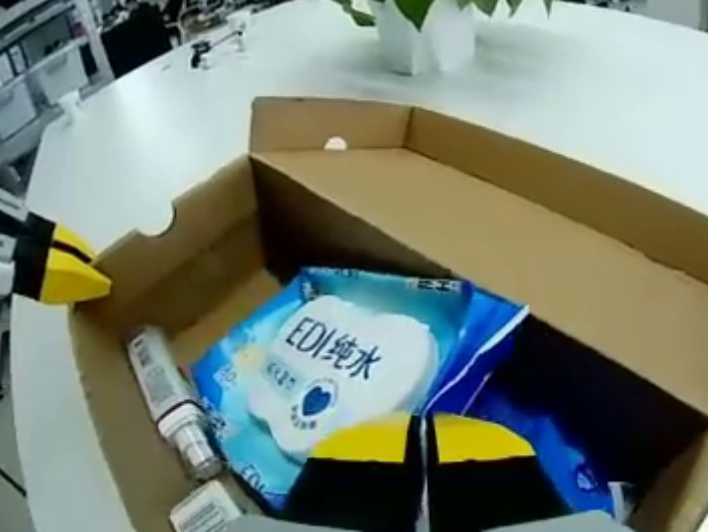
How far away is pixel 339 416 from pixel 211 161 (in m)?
0.43

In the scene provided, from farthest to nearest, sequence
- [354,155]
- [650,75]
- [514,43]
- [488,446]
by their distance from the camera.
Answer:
[514,43] → [650,75] → [354,155] → [488,446]

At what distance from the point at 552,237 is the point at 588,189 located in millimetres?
59

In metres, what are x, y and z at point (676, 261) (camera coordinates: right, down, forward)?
(0.196, 0.002, 0.205)

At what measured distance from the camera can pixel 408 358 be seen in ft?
0.46

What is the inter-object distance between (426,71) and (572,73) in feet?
0.66

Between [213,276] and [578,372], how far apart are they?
0.794ft

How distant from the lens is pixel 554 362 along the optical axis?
13.6 centimetres

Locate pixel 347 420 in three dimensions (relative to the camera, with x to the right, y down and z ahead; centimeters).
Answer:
(-0.3, 5.3, 13.8)

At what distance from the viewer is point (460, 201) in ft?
0.82

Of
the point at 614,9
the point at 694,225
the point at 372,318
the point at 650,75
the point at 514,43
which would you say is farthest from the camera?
the point at 614,9

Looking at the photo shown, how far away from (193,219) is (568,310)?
224 millimetres

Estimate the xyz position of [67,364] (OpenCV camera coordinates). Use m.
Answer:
(-0.254, 0.090, 0.302)

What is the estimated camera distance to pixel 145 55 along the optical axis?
84.54 inches

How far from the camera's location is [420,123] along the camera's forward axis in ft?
1.13

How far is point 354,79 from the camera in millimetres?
579

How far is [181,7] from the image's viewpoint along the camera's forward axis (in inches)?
187.88

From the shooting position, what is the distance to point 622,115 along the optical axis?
1.198ft

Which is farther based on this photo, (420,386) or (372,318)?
(372,318)

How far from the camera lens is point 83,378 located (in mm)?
165

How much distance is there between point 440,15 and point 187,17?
5.75m

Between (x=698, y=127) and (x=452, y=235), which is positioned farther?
(x=698, y=127)

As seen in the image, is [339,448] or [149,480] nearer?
[339,448]
